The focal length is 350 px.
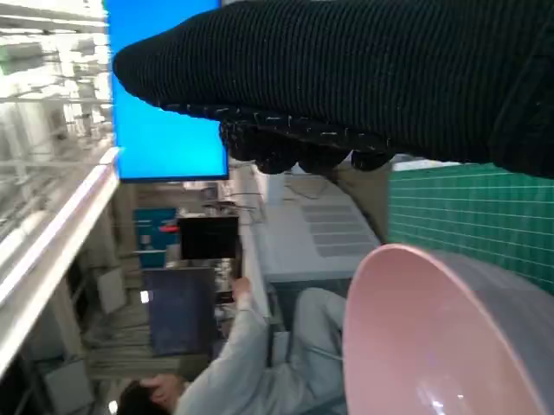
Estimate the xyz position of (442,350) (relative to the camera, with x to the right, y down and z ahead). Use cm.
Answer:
(11.4, 9.9, 23.8)

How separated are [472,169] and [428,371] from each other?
0.216 metres

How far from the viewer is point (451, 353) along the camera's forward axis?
0.234 meters

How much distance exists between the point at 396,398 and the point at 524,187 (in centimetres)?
20.6

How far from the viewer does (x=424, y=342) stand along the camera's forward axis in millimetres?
244

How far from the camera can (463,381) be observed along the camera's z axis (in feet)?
0.754

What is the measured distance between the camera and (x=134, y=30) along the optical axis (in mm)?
671

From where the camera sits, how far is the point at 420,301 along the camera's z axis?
236 millimetres

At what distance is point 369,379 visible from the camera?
0.848ft

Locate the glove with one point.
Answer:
[346,78]

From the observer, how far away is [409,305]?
0.240 meters

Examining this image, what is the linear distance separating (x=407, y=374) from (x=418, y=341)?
0.092ft

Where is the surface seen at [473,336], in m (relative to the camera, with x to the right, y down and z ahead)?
(0.126, 0.083, 0.220)

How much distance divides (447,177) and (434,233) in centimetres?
7.4

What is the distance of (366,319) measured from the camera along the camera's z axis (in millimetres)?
257
